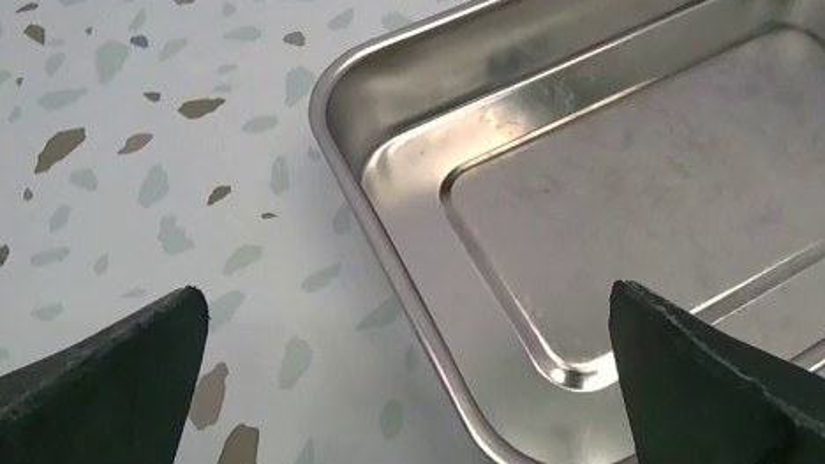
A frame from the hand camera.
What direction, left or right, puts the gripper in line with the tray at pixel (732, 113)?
right

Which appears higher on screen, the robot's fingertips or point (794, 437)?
the robot's fingertips

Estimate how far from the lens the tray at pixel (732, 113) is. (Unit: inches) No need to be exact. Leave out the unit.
10

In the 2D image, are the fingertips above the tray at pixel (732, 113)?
no

